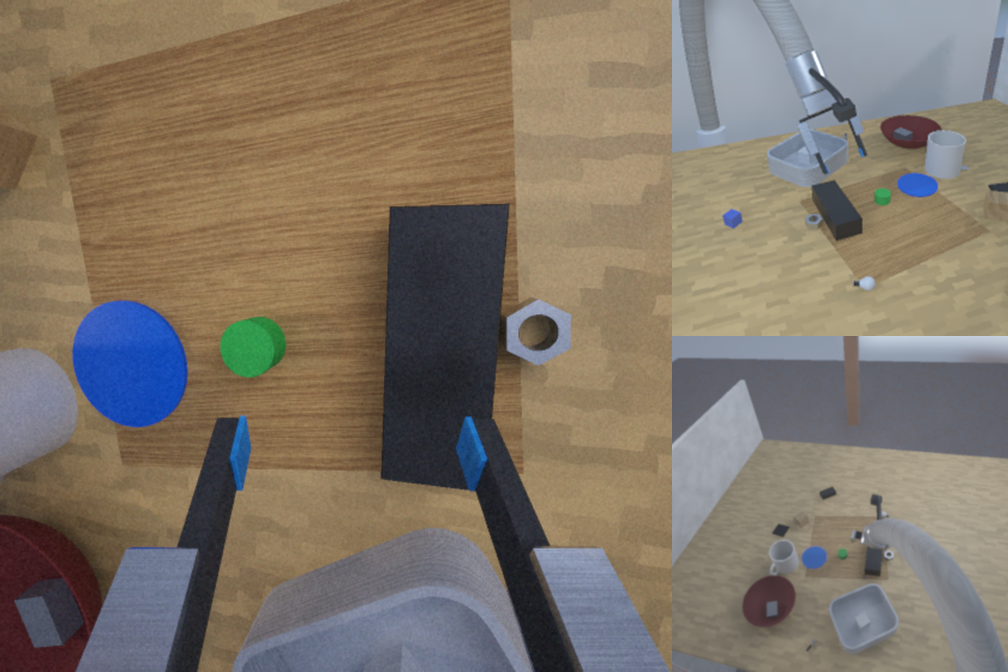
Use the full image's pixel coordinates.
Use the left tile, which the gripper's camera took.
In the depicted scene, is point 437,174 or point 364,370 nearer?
point 437,174

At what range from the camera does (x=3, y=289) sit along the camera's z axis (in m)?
0.315

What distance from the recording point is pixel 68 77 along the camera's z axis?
27.2cm

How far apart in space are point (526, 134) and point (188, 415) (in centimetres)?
28.5

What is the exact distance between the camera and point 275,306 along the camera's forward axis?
26.6cm

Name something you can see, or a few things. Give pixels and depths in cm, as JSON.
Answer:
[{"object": "bowl", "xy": [27, 573], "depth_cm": 35.7}, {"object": "cylinder", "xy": [252, 345], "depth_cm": 24.8}, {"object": "nut", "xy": [553, 339], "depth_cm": 22.0}, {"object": "coaster", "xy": [129, 362], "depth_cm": 29.4}, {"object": "block", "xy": [439, 335], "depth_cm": 20.4}]

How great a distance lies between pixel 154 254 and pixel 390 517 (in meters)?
0.248

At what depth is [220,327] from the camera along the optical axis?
0.277 metres

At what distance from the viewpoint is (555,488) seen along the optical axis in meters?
0.245

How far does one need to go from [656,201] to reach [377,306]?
158mm

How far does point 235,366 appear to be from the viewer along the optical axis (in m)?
0.253

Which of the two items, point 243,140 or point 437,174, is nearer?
point 437,174

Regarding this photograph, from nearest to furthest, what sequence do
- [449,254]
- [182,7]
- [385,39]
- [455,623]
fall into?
[449,254], [385,39], [182,7], [455,623]

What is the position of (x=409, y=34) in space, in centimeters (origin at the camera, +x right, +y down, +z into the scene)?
(4.1, -16.9, 22.1)

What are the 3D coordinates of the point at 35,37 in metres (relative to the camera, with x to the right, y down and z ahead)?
(-0.208, -0.206, 0.273)

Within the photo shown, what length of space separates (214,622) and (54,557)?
0.436 ft

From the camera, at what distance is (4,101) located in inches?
11.27

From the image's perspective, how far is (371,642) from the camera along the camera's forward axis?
0.949 ft
